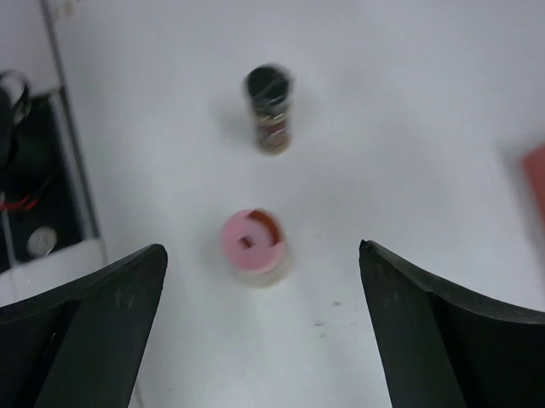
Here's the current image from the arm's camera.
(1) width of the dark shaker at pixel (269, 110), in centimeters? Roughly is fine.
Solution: 4 cm wide.
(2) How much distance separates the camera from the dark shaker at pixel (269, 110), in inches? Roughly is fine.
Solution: Roughly 12 in from the viewpoint.
